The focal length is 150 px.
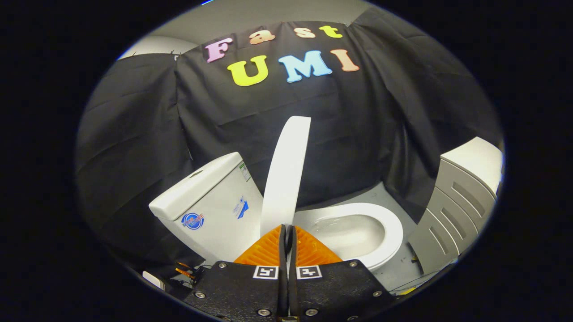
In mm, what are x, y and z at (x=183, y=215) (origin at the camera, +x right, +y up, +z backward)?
(-203, -106, -207)

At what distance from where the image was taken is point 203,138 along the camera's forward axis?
91.6 cm

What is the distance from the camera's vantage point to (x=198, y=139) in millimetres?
897

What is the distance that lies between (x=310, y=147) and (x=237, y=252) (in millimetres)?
916

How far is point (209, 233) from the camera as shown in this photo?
9.96 inches

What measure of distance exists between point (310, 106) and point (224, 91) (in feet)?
2.164

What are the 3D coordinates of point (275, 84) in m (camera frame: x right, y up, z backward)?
(-0.120, 0.697, -0.913)

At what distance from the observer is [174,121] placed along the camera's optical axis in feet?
2.551

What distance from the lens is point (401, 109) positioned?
0.714 meters

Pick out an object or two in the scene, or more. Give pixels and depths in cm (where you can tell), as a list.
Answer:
- grey slatted cabinet (456, 201)
- lid (286, 174)
- pale grey floor (380, 192): 107.8 cm
- tank (210, 201): 29.0 cm

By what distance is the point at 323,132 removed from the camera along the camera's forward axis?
1.035 metres

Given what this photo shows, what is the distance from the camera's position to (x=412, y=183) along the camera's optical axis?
2.647 feet

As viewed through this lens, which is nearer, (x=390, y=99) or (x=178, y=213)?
(x=178, y=213)

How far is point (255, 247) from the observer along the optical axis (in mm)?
96

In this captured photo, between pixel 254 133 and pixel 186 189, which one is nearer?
pixel 186 189

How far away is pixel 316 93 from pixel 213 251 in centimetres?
115.3

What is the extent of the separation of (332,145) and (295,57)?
0.885 meters

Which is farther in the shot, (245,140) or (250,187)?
(245,140)
